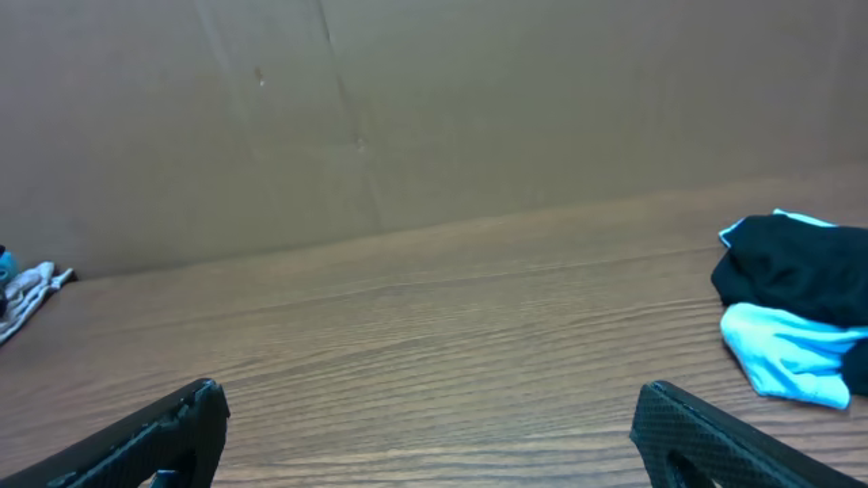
The horizontal offset in the image from the tool tip to the black fabric seen at (791, 269) is twenty-eight centimetres right.
To center on the cloth seen at (788, 347), the arm must translate right.
The forward offset of the black fabric seen at (791, 269) from the gripper's fingertips along the approach axis is twenty-three centimetres.
